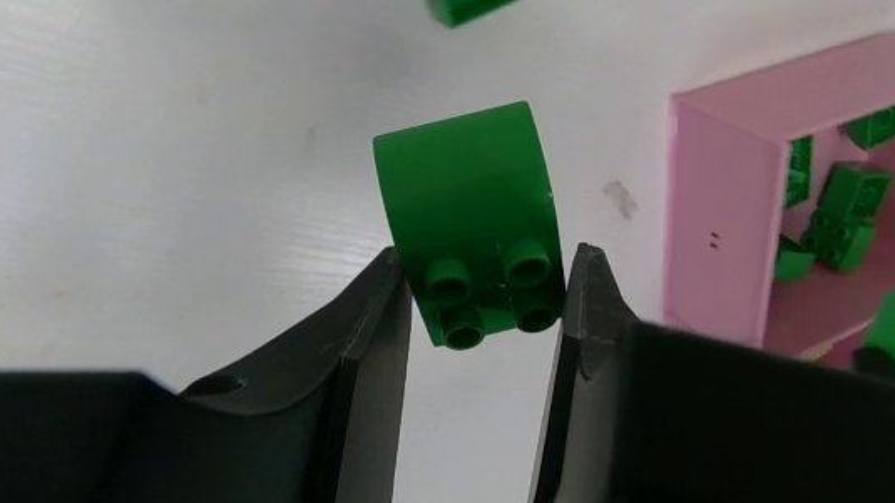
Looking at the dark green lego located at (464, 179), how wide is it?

1.3 inches

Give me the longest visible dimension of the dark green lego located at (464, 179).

1.9 inches

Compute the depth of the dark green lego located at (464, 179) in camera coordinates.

5.1 inches

